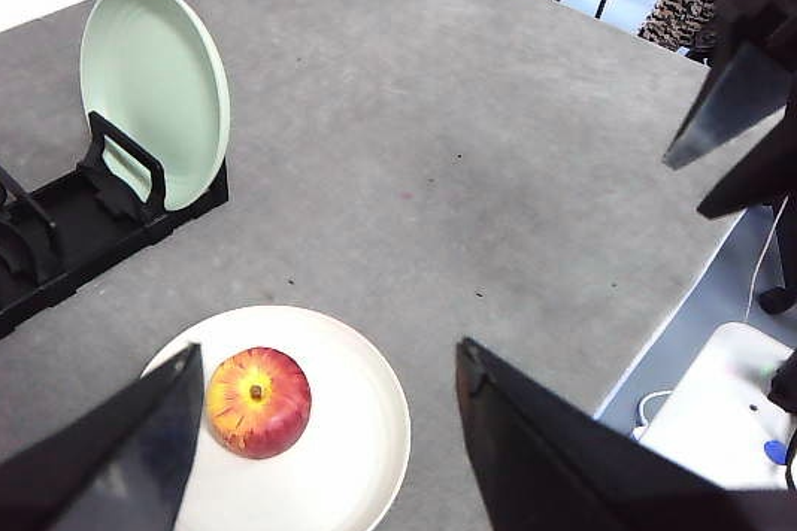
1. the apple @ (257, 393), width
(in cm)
approx. 7 centimeters
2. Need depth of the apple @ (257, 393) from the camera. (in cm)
approx. 48 centimeters
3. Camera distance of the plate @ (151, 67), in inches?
approx. 24 inches
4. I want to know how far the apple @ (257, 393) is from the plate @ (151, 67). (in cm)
approx. 32 centimeters
